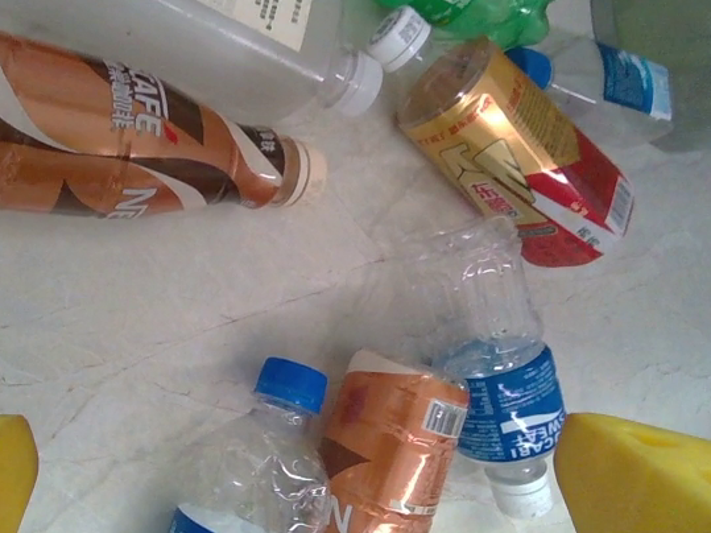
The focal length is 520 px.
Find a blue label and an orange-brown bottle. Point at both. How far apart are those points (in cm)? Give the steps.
Blue label: pixel (516, 409), depth ≈ 25.1 cm
Orange-brown bottle: pixel (15, 123), depth ≈ 15.1 cm
Gap across the image ≈ 22.4 cm
Depth gap = 25.1 - 15.1 = 10.0 cm
Total distance = √(gap across the image² + depth gap²) = √(22.4² + 10.0²) = 24.5 cm
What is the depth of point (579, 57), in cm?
32.3
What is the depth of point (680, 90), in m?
0.393
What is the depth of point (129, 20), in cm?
19.2
